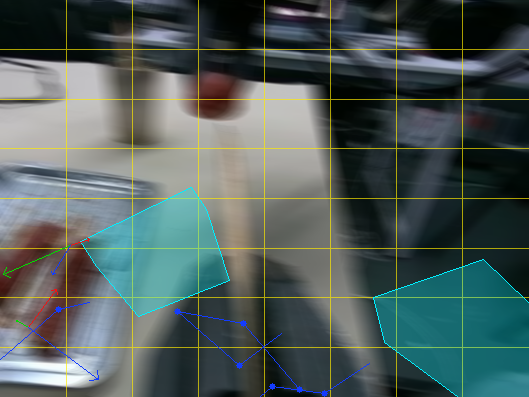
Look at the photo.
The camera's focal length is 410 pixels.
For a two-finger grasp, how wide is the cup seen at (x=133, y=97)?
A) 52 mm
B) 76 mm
A
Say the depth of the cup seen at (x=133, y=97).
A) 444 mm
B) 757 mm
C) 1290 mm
A
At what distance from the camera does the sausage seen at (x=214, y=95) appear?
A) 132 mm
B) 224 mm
B
